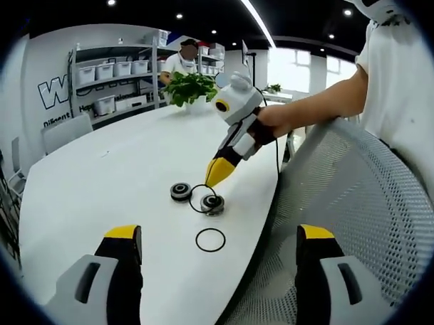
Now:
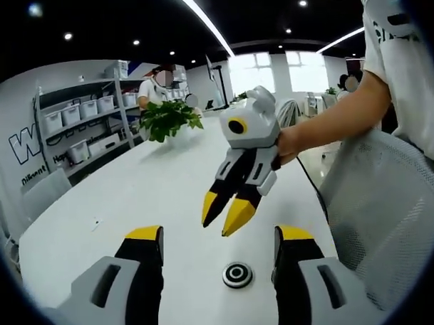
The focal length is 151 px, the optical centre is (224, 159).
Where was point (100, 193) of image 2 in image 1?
[116, 135]
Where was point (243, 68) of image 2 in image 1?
[282, 62]
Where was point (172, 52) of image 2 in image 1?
[213, 31]
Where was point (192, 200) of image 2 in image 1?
[182, 147]
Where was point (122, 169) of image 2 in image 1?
[140, 122]
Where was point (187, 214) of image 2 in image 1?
[173, 154]
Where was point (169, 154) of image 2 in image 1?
[184, 118]
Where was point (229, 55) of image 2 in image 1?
[270, 46]
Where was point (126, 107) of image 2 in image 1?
[159, 73]
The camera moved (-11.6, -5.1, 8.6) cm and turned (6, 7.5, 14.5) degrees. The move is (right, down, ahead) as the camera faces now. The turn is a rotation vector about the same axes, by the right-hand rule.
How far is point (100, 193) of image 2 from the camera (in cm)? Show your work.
In image 1: (116, 135)
Lens distortion: too large to triangulate
Depth: about 46.7 cm
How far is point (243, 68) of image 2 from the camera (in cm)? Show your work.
In image 1: (282, 62)
Lens distortion: too large to triangulate
Depth: about 499.3 cm
